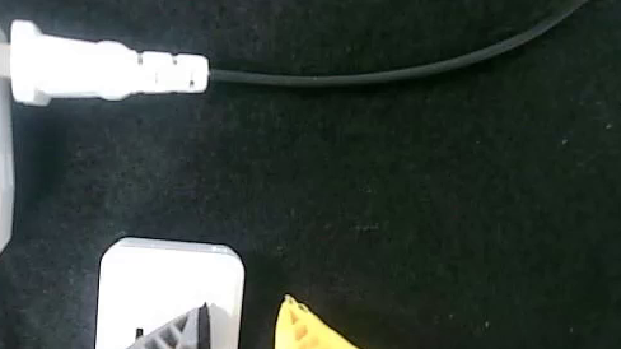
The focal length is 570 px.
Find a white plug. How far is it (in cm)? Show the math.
Location: (106, 69)
Endpoints: (7, 59), (178, 92)
Size in pixels = √((178 - 7)² + (92 - 59)²) = 174 px
Actual size ≈ 3.3 cm
Distance from the camera = focal length × actual size / size in pixels = 570 × 3.3 / 174 = 10.8 cm
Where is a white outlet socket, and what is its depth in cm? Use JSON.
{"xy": [163, 287], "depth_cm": 12.9}
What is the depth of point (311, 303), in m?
0.134
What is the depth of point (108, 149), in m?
0.125
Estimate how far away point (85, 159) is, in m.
0.125
